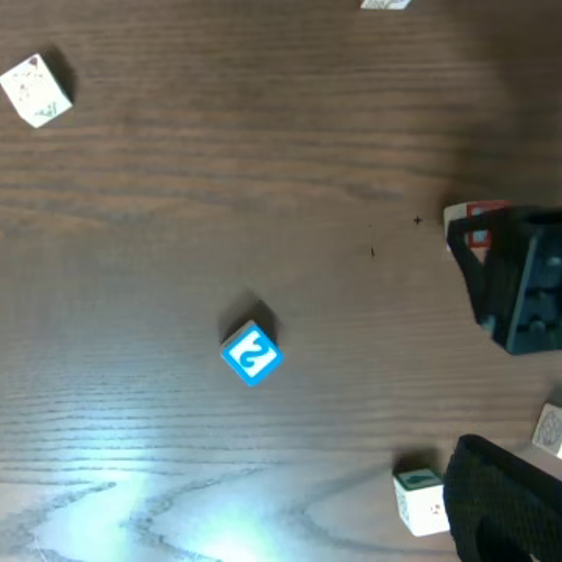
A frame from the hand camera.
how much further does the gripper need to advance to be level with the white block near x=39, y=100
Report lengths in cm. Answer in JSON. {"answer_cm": 26.7}
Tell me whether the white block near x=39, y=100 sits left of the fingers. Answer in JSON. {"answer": true}
